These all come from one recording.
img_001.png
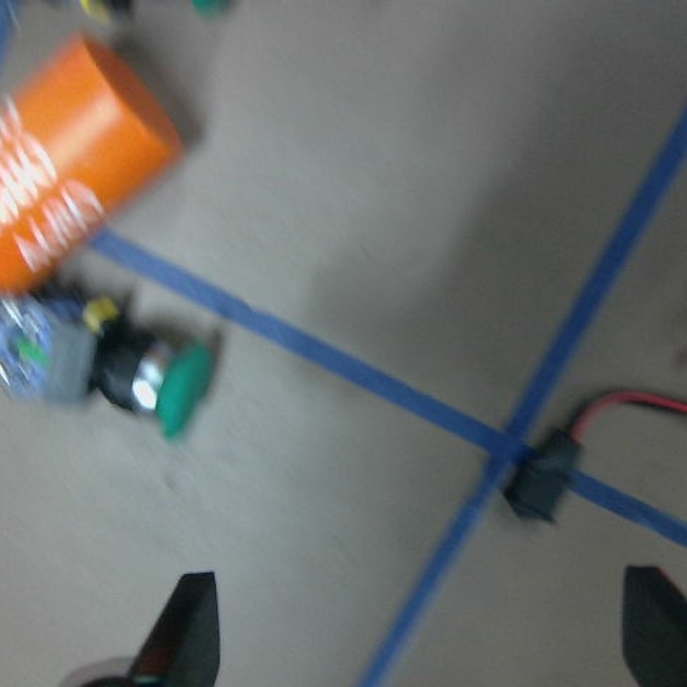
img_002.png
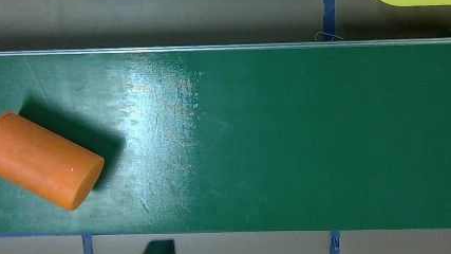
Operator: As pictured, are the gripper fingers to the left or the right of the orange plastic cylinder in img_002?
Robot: Right.
